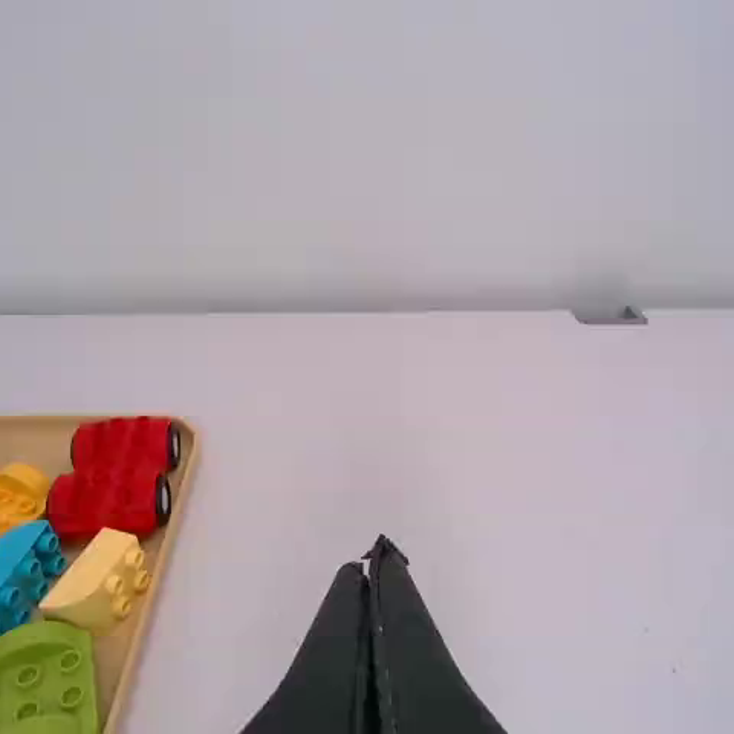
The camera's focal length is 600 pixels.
Q1. If the picture were flipped upside down, would the red car be below the green hollow block located at (34, 687)?
a. yes b. no
A1. a

Q2. To set a cup down right next to the green hollow block located at (34, 687), which side of the image should it go on, right or left?
a. left b. right
A2. a

